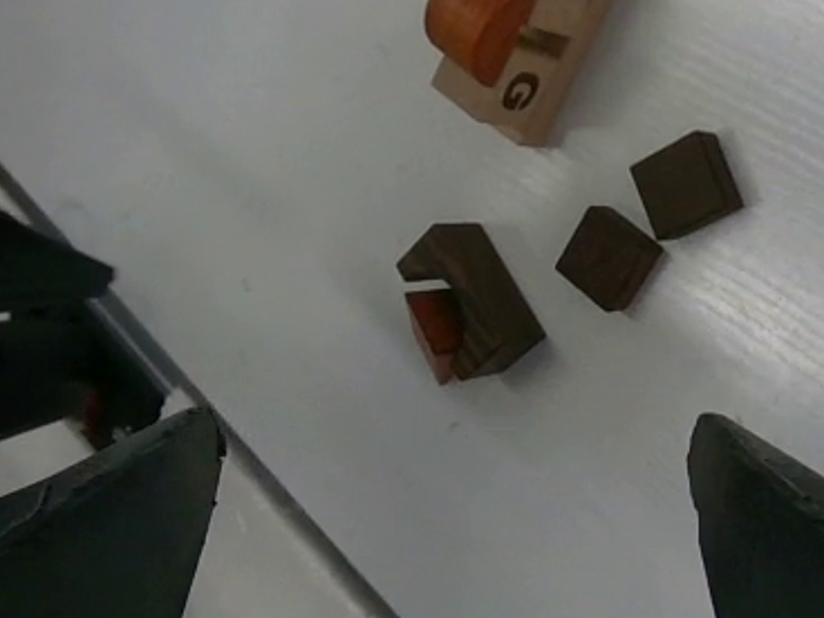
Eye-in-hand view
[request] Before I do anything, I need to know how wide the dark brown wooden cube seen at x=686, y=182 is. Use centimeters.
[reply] 3.1
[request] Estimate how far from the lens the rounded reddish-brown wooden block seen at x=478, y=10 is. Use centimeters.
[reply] 30.0
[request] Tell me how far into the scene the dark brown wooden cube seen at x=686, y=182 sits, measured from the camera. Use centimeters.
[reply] 30.6
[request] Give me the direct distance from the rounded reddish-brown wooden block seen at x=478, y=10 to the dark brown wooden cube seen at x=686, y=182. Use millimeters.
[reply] 93
